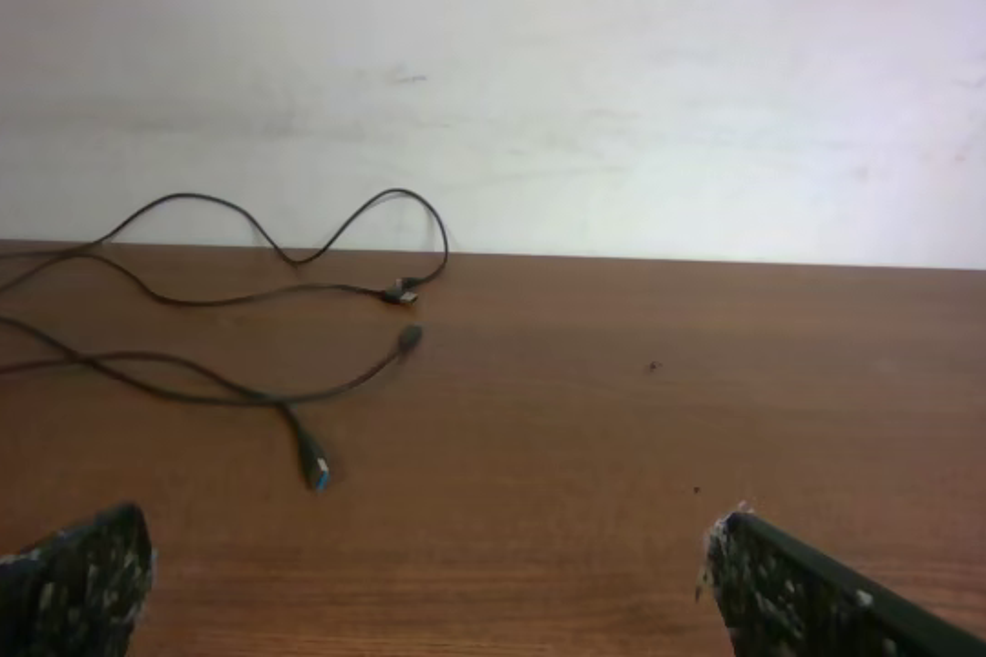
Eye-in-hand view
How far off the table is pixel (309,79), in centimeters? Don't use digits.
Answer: seventeen centimetres
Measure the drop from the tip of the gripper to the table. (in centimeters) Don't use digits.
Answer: seventeen centimetres
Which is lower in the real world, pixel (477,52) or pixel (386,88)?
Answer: pixel (386,88)
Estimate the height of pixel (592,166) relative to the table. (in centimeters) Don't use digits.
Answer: nine centimetres
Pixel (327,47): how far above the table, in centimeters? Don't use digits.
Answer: nineteen centimetres
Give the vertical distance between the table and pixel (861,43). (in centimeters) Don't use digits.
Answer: twenty-one centimetres
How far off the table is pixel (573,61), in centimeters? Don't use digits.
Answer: nineteen centimetres
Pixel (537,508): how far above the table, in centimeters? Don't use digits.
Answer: zero centimetres
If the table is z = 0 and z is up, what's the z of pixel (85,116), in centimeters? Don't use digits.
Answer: thirteen centimetres
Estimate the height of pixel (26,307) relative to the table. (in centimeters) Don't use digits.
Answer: zero centimetres
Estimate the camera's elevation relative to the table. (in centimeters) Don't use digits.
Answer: twenty-five centimetres
